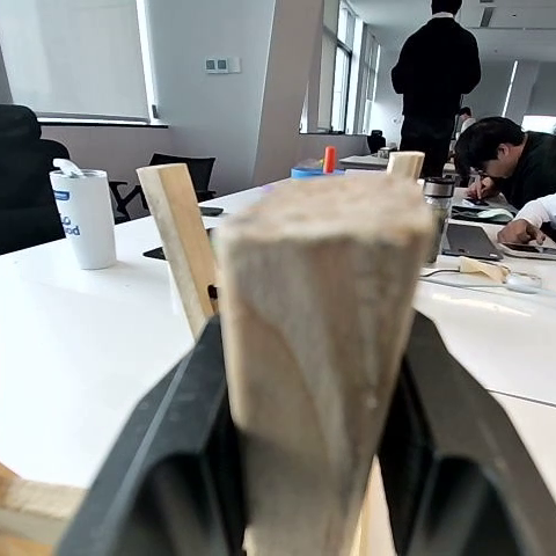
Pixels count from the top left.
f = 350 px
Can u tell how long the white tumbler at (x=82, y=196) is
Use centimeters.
16.6 cm.

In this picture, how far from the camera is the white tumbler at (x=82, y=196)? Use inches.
23.8 in.

